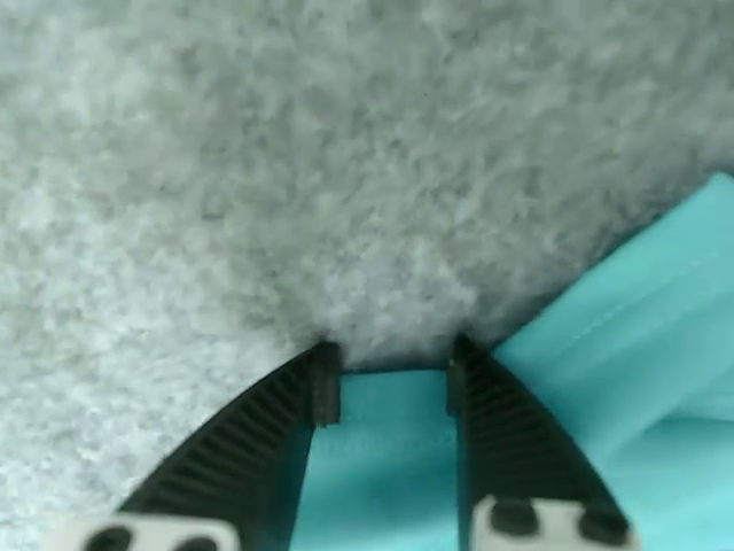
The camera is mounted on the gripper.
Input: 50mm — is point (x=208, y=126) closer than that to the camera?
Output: no
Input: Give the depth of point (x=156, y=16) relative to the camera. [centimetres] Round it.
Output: 7cm from the camera.
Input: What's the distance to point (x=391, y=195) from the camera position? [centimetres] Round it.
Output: 9cm.
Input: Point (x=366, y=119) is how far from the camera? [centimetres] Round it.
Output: 8cm or so.
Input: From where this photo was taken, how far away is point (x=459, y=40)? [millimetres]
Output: 75mm, roughly.
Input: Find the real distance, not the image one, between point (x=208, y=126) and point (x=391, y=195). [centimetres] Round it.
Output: Straight line: 3cm.
